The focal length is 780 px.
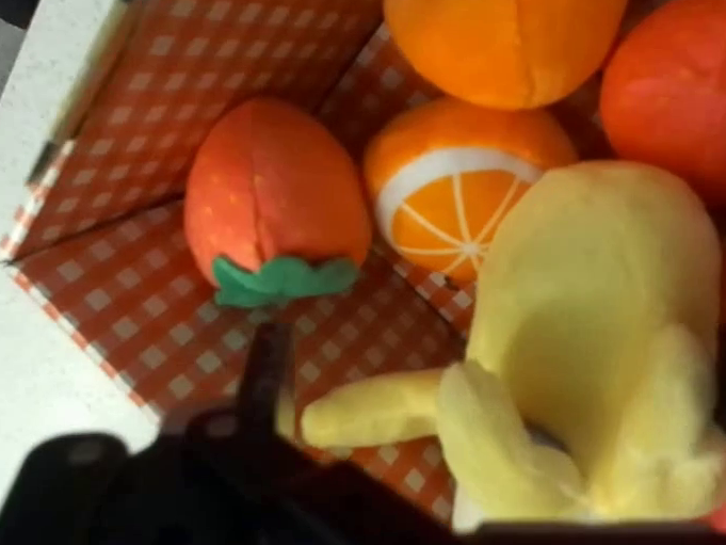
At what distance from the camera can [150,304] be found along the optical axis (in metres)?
0.209

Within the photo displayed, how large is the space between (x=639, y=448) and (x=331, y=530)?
8.8cm

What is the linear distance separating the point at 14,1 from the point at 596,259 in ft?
4.496

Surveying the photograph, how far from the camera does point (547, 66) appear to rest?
0.561ft

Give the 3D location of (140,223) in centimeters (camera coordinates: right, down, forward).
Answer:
(-6.3, -1.4, 21.9)

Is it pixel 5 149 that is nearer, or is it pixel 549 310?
pixel 549 310

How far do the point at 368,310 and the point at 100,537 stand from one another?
15.5 cm

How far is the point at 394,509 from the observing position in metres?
0.092

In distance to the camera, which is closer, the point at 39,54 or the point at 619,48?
the point at 619,48

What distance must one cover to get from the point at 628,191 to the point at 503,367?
4.5 cm

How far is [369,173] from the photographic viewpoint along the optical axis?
20.3 centimetres

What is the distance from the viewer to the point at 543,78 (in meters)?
0.173

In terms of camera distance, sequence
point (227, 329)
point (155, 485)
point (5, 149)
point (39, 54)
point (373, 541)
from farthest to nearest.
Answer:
1. point (5, 149)
2. point (39, 54)
3. point (227, 329)
4. point (155, 485)
5. point (373, 541)

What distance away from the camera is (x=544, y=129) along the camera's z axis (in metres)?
0.189

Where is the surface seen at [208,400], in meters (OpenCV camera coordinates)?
(-0.040, 0.033, 0.203)

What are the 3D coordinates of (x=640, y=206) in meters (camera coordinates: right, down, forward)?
(0.055, -0.013, 0.157)

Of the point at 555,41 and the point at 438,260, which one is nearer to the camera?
the point at 555,41

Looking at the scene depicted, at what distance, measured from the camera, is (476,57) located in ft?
0.564

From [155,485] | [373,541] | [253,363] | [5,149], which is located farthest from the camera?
[5,149]

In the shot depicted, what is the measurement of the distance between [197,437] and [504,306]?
0.080 m

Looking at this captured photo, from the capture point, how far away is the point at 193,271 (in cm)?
22.0

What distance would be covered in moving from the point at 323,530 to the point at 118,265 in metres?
0.140

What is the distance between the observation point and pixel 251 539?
10.3 cm
